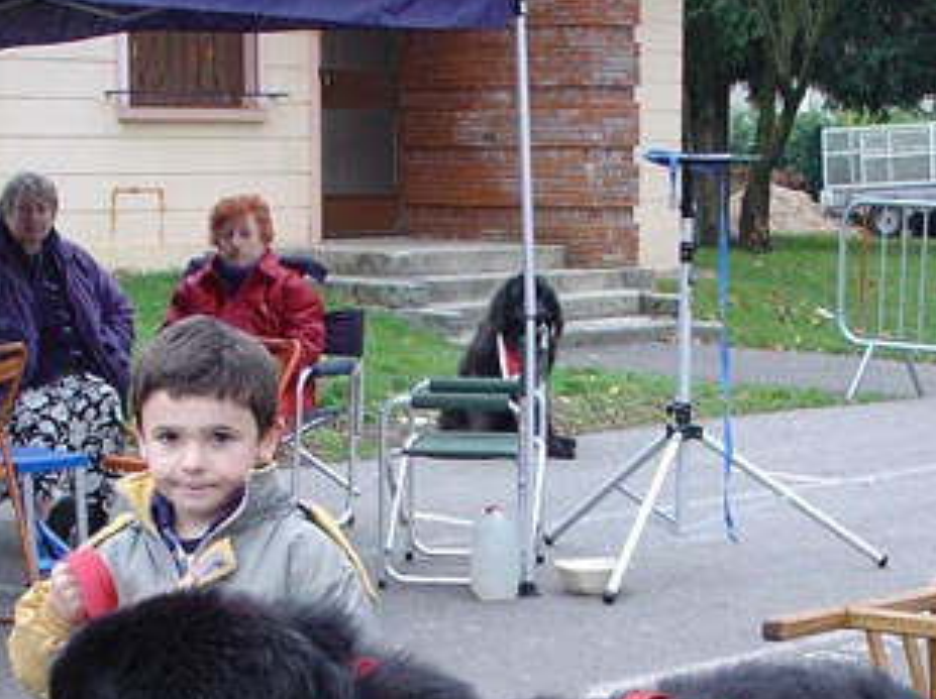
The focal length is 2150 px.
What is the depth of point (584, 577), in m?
9.230
